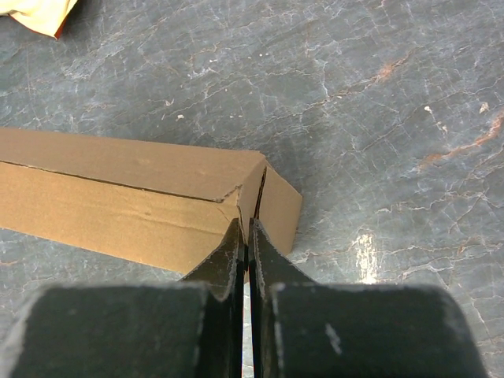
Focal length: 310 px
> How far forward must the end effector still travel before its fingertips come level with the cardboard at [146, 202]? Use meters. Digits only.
0.016
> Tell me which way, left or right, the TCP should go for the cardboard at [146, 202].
left
